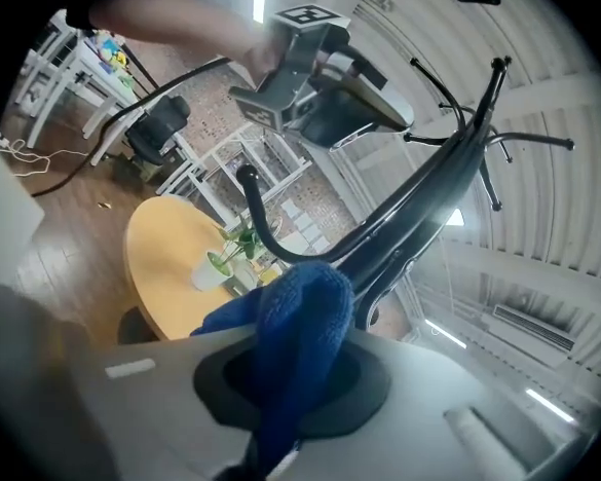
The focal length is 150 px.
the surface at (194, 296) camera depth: 0.365 m.
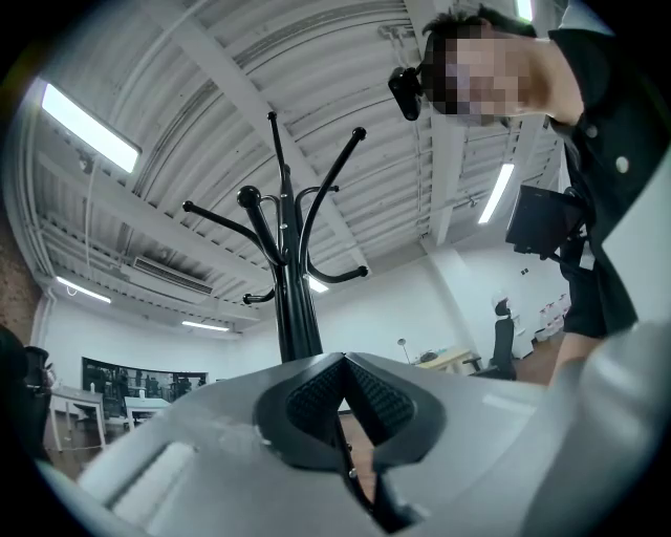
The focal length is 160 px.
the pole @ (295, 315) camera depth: 0.169 m.
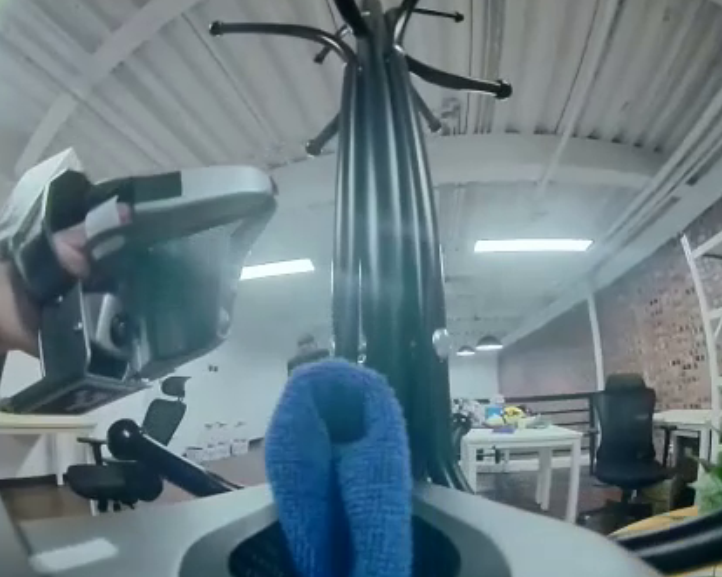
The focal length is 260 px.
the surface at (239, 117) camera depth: 1.864 m.
